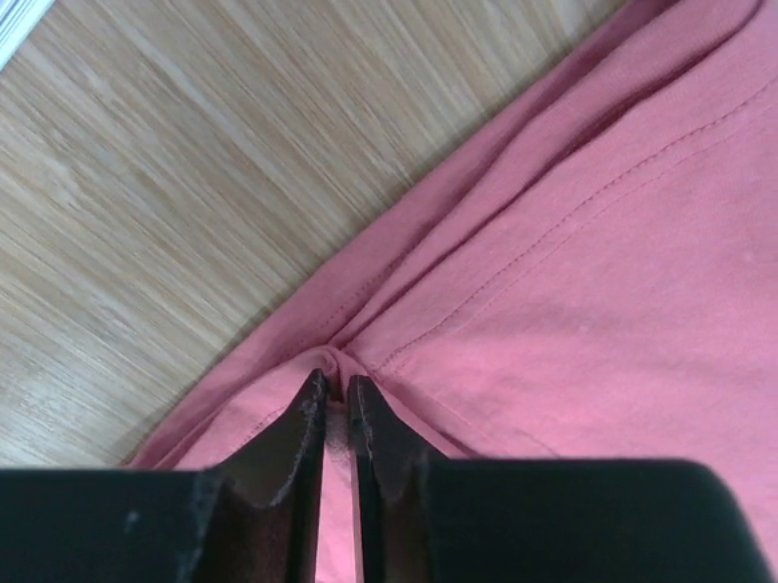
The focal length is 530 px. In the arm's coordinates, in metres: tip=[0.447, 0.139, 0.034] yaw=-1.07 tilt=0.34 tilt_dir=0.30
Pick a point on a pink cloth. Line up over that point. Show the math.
Pink cloth: at (551, 248)
Where the gripper would land: (337, 354)
Offset right in the image ≈ 0.062 m
Offset up in the image ≈ 0.032 m
Image right, in the arm's axes = (cos(yaw), sin(yaw)) = (cos(-1.07), sin(-1.07)) = (0.480, -0.877)
Image up, in the arm's axes = (-sin(yaw), cos(yaw)) = (0.877, 0.480)
Move = offset right × image right + offset up × image up = 0.062 × (0.480, -0.877) + 0.032 × (0.877, 0.480) = (0.058, -0.039) m
New position = tip + move = (0.447, 0.139) + (0.058, -0.039) = (0.505, 0.100) m
Length of the move = √(0.058² + (-0.039)²) = 0.070 m
Lined up before moving (within 0.02 m)? 0.070 ≥ 0.02, so no
